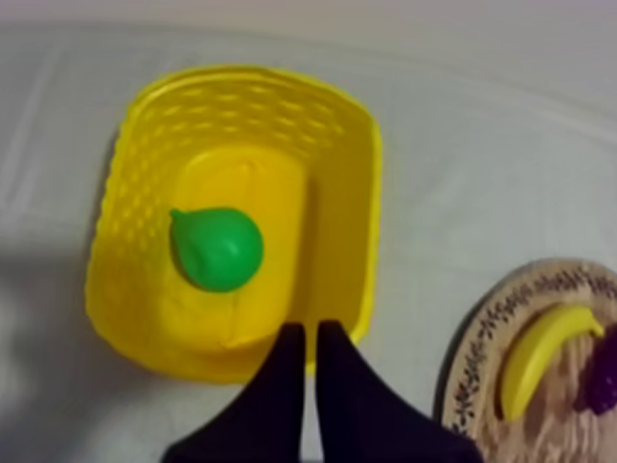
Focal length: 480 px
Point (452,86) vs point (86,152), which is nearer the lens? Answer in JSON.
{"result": "point (86,152)"}
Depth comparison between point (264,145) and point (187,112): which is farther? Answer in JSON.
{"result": "point (264,145)"}
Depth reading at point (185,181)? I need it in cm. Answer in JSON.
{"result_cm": 43.1}
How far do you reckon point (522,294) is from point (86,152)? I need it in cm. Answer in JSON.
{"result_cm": 45.8}
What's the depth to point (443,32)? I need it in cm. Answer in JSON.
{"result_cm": 46.7}
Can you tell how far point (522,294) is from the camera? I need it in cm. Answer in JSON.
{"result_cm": 44.4}
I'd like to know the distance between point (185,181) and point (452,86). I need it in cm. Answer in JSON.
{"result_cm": 32.0}
